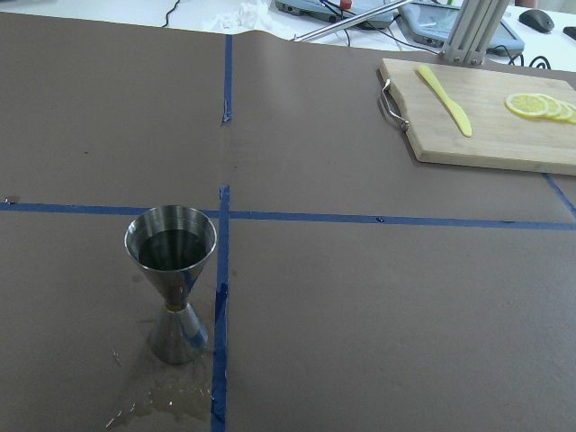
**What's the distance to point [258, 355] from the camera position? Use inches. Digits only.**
12.2

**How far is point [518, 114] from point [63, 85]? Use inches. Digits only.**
23.8

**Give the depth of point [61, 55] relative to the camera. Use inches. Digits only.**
21.9

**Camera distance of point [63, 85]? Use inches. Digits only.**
20.1

